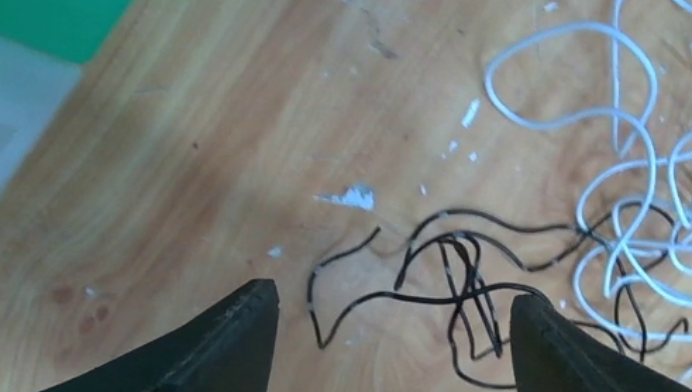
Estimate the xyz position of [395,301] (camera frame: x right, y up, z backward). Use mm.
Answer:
(16, -34, -193)

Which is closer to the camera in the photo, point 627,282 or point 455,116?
point 455,116

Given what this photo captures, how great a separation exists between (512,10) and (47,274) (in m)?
0.15

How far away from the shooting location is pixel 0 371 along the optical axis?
0.17 m

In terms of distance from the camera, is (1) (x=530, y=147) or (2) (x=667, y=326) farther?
(2) (x=667, y=326)

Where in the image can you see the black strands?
[464, 289]

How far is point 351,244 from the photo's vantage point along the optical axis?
18.4cm

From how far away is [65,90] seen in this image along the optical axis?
12.7 cm

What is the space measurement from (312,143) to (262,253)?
35mm

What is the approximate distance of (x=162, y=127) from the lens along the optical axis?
6.42 inches

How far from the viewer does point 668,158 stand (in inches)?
7.82

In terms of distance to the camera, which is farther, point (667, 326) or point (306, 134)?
point (667, 326)

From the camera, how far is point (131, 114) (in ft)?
0.53

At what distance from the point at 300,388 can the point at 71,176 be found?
93mm

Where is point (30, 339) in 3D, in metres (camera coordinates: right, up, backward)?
(-0.087, -0.040, -0.173)

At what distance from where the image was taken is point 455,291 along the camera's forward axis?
7.75 inches

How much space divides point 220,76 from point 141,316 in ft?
0.23

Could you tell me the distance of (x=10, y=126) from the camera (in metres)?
0.12
